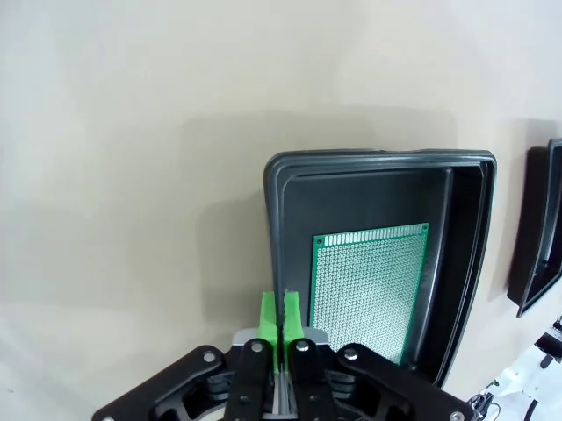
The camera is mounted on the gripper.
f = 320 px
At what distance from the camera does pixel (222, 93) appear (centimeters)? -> Around 13.6 centimeters.
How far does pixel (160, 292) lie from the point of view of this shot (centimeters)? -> 15.4 centimeters, roughly.
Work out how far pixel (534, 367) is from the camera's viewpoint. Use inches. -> Somewhere near 20.7 inches.
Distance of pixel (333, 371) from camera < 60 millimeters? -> no
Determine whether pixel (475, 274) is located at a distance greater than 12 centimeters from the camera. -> yes
